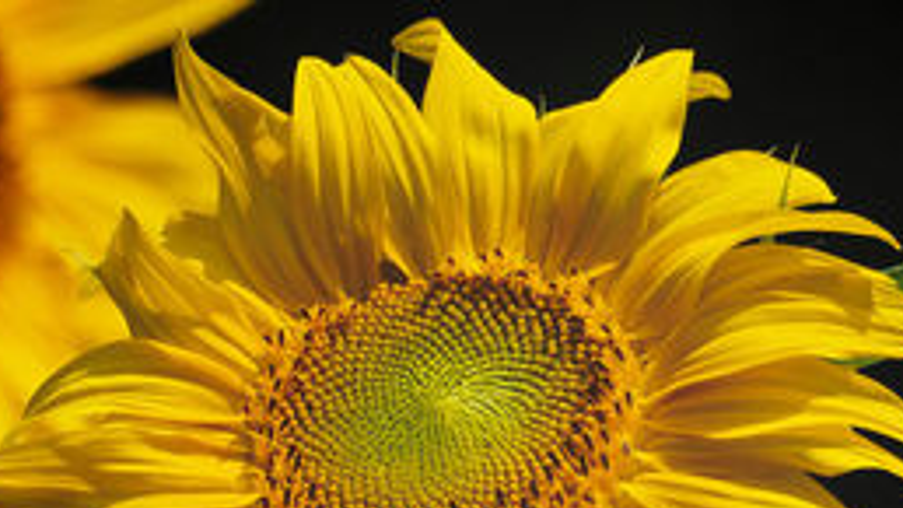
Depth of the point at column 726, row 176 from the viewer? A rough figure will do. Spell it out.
forty-eight centimetres

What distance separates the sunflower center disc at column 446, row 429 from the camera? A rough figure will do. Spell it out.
fifty centimetres

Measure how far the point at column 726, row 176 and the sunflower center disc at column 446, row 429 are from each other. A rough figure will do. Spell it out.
seven centimetres

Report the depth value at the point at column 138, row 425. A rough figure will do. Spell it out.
forty-eight centimetres

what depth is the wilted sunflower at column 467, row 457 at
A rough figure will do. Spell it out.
forty-nine centimetres

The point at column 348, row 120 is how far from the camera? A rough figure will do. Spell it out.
forty-eight centimetres

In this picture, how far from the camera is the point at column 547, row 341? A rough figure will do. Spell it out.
forty-nine centimetres

